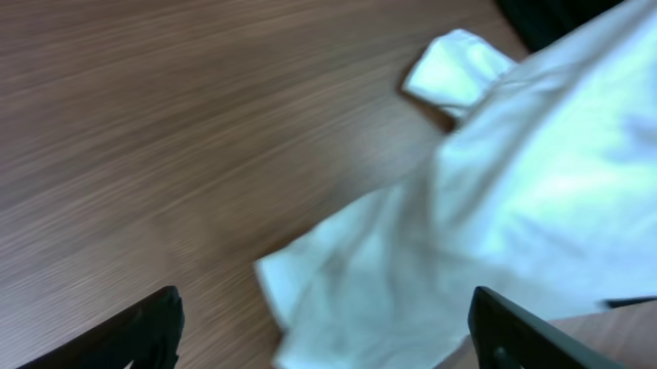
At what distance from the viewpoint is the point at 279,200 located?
25.9 centimetres

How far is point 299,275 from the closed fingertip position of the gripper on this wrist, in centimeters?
15.1

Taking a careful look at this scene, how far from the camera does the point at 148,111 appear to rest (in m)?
0.239

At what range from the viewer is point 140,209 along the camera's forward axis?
22.2 centimetres

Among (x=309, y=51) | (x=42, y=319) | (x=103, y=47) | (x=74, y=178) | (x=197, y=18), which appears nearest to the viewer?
(x=42, y=319)

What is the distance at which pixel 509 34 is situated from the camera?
1.397ft

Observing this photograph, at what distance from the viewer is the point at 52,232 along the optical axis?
0.201 m

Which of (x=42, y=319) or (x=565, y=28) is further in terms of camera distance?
(x=565, y=28)

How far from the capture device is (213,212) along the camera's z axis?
0.238 metres

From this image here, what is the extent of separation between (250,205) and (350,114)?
0.124m

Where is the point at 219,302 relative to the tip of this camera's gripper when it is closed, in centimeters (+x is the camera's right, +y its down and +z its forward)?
(-7.4, 4.7, 13.1)

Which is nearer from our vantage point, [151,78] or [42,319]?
[42,319]

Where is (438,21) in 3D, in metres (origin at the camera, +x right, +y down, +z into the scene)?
(0.126, -0.189, 0.380)

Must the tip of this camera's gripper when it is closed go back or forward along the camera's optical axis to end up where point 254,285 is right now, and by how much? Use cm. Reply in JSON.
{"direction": "forward", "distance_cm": 14.2}

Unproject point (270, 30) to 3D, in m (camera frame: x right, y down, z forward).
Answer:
(-0.052, -0.137, 0.293)

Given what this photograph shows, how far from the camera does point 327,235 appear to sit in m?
0.247

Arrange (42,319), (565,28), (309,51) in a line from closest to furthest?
(42,319), (309,51), (565,28)

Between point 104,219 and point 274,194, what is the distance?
114mm

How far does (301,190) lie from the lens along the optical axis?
0.268 metres

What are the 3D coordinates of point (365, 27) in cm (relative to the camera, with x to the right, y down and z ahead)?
(3.7, -16.0, 33.6)

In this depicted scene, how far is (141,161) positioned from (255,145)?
0.264 feet

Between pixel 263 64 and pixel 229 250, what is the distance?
15.7 centimetres

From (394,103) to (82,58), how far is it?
25.6cm

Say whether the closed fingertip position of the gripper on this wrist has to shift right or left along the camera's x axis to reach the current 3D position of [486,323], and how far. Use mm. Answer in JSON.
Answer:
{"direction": "right", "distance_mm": 42}

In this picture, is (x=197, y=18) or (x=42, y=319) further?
(x=197, y=18)

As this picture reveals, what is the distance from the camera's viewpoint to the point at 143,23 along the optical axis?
25.3 cm

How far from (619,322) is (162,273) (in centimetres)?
47.5
